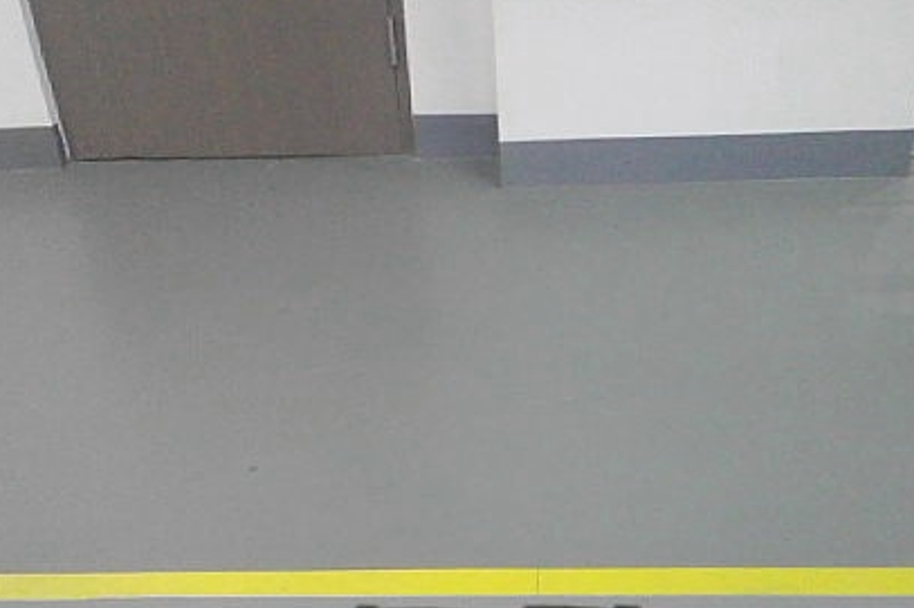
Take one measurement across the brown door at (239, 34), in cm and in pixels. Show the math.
Physical span ≈ 90.5 cm
Endpoints: (36, 37), (402, 32)
Span in pixels = √((402 - 36)² + (37 - 32)²) = 366 px
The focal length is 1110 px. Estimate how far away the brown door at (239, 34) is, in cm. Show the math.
Depth = focal length × physical span / span in pixels = 1110 × 90.5 / 366 = 274.5 cm
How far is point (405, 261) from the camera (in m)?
2.310
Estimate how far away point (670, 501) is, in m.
1.579
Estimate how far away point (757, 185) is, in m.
2.563
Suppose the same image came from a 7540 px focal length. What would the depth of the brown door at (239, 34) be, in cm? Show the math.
Depth = focal length × physical span / span in pixels = 7540 × 90.5 / 366 = 1864.4 cm
